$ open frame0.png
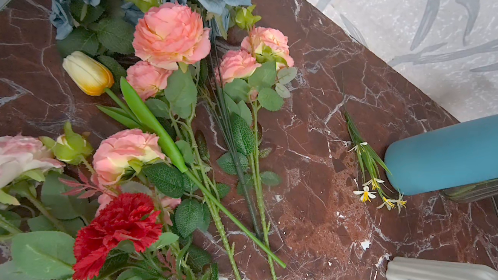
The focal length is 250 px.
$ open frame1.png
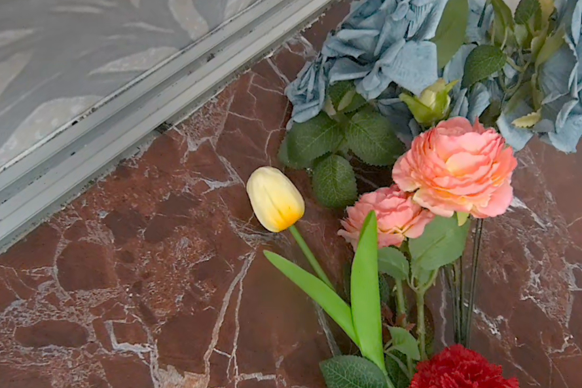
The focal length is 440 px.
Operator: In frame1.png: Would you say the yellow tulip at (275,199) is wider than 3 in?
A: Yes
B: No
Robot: B
